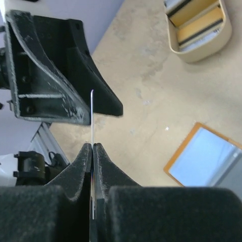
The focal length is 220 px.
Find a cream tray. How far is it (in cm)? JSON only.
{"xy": [197, 54], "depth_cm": 39.8}
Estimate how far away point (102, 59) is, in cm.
67.1
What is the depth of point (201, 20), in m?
0.428
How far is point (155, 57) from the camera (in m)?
0.505
